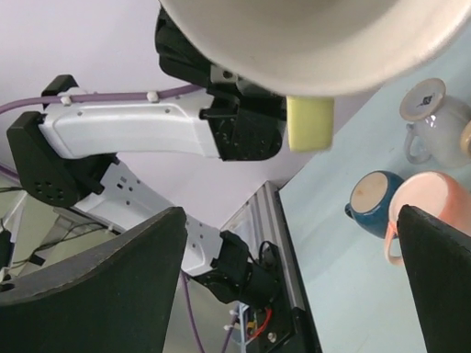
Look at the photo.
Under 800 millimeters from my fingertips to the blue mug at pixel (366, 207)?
Yep
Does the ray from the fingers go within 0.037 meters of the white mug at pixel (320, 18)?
Nope
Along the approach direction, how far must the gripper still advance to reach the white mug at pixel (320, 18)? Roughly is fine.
About 3 centimeters
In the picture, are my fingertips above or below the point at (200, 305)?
Above
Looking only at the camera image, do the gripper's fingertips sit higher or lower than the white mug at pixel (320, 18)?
Lower
